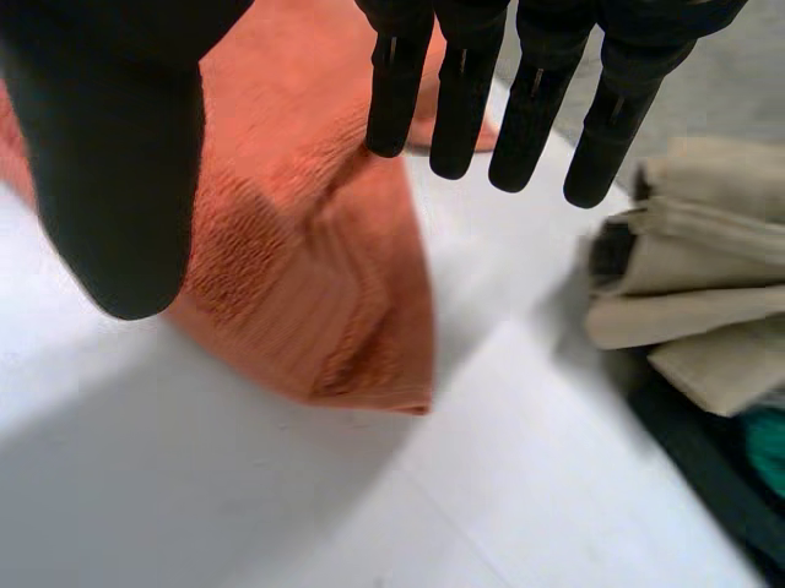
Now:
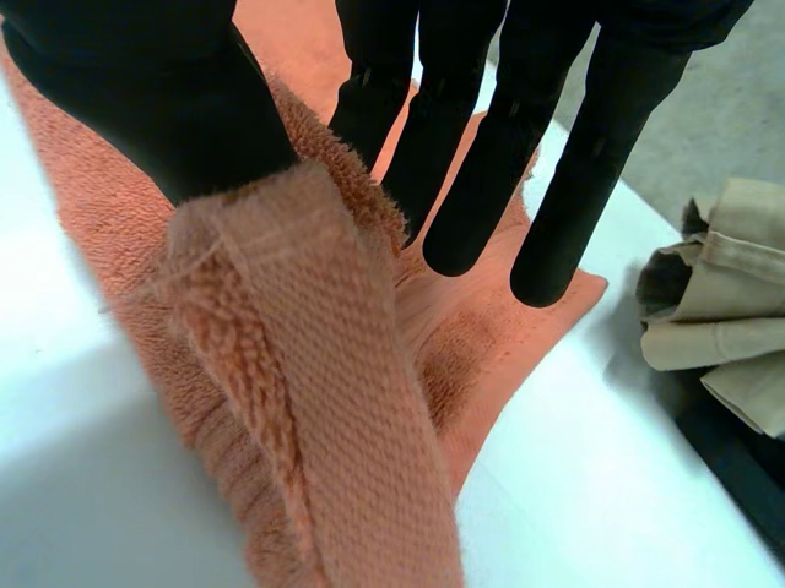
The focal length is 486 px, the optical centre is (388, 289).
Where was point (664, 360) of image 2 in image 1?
[610, 338]
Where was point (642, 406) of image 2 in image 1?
[591, 386]
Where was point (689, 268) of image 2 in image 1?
[635, 238]
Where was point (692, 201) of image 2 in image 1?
[639, 165]
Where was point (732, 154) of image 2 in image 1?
[683, 119]
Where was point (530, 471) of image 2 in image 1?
[464, 473]
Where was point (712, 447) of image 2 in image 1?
[663, 426]
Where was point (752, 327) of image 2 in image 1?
[702, 301]
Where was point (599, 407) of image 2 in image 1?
[544, 392]
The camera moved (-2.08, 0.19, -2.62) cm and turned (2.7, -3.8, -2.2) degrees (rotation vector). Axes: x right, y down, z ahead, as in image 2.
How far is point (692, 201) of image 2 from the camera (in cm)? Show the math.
In image 1: (639, 165)
Lens distortion: small
Without the rotation = (639, 165) rotated by (-2.7, 3.8, 2.2) degrees = (683, 195)
Disparity in x = 683 - 692 = -9 px, too small to triangulate
Estimated depth ≈ 32.2 cm
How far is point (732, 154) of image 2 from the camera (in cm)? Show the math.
In image 1: (683, 119)
Lens distortion: small
Without the rotation = (683, 119) rotated by (-2.7, 3.8, 2.2) degrees = (730, 150)
Disparity in y = 150 - 154 = -4 px, too small to triangulate
Estimated depth ≈ 54.4 cm
